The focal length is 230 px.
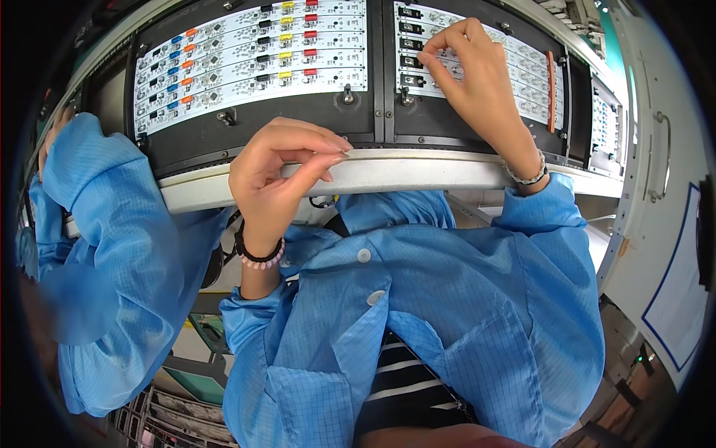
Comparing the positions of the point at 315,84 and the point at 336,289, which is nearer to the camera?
the point at 315,84

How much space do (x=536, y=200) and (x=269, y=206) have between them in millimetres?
286

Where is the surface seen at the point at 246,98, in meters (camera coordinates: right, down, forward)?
(-0.122, -0.135, 0.178)

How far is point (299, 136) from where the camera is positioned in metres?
0.125

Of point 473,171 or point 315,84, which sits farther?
point 473,171

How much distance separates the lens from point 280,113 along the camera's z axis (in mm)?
194

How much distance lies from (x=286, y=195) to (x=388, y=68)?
156 mm

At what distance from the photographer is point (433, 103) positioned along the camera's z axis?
0.694 ft

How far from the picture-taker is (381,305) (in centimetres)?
17.6

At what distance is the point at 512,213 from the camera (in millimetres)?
253

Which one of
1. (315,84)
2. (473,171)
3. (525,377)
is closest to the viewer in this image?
(525,377)

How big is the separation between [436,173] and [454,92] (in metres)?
0.092

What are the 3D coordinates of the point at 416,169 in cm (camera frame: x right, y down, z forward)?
(5.3, -6.7, 23.3)

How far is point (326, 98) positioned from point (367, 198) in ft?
0.739

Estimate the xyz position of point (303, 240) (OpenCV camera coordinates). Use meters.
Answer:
(-0.121, 0.015, 0.424)

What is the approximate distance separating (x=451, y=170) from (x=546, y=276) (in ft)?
0.517

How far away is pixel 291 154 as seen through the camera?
176 mm

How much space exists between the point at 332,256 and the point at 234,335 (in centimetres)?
19.3

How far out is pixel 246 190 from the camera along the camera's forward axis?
13.9cm

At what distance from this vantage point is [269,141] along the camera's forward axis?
0.121 metres

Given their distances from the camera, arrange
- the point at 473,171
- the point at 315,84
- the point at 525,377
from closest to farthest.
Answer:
the point at 525,377 < the point at 315,84 < the point at 473,171

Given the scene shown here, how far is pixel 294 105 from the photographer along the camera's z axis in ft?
0.640
